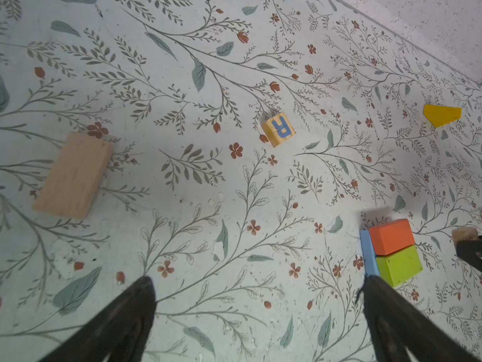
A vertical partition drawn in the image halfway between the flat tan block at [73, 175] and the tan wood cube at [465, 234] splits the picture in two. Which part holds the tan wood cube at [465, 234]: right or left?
Right.
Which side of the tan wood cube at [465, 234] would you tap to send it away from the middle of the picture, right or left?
Left.
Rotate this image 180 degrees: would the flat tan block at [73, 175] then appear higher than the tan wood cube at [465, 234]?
No.
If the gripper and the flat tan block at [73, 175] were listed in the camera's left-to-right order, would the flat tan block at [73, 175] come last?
No.
